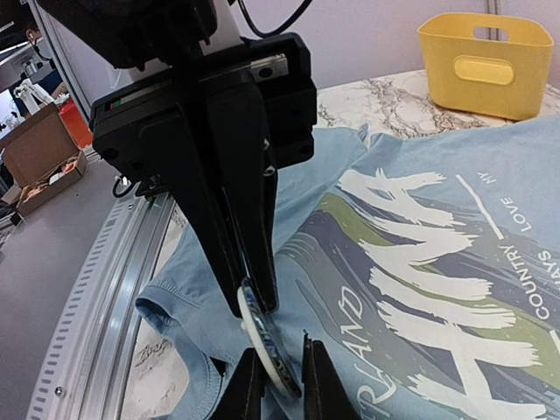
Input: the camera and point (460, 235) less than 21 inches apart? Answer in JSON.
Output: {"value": true}
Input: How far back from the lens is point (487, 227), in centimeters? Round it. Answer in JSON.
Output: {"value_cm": 21}
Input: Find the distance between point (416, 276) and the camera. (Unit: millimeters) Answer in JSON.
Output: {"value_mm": 204}
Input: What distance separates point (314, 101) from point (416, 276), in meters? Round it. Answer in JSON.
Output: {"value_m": 0.15}
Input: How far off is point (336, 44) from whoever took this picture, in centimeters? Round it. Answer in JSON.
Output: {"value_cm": 57}
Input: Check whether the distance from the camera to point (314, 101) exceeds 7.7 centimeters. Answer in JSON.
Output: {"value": true}
